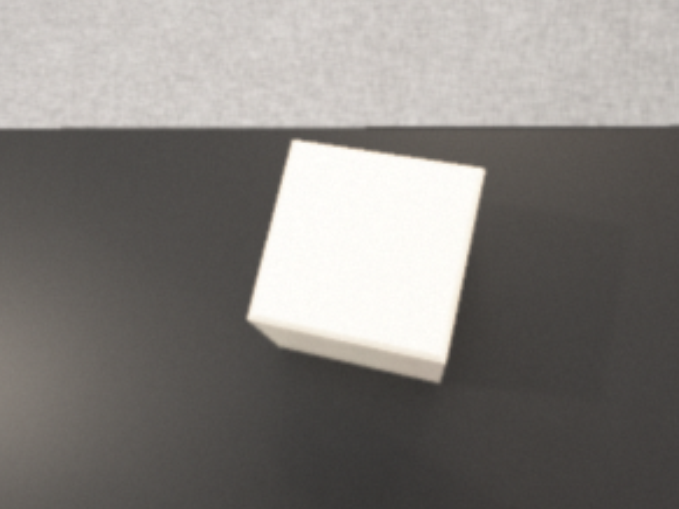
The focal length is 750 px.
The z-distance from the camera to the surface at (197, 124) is one thousand eighty-five millimetres.
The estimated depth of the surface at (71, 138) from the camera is two hundred fifty-four millimetres.
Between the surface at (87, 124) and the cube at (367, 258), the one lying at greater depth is the surface at (87, 124).
